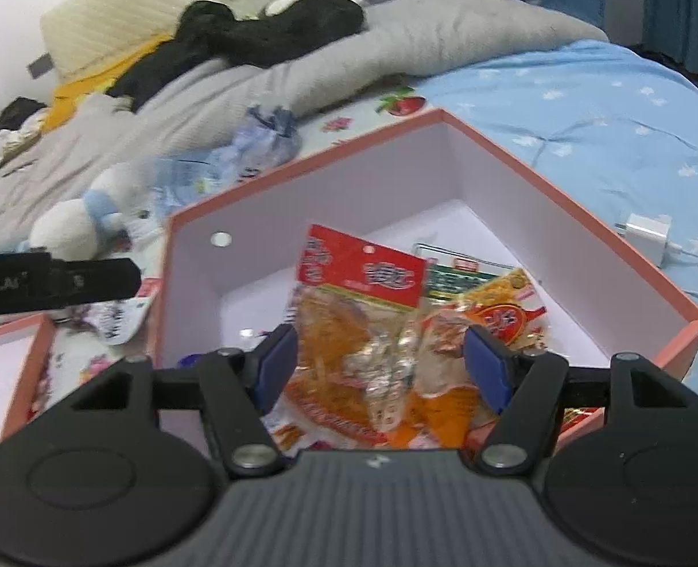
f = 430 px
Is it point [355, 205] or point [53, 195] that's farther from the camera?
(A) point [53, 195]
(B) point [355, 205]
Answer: (A)
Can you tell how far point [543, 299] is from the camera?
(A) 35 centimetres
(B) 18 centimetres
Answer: (A)
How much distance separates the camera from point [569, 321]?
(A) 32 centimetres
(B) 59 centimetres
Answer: (A)
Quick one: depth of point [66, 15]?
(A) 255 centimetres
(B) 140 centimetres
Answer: (B)
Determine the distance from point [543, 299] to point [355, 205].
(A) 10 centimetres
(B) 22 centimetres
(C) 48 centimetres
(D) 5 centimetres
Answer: (B)
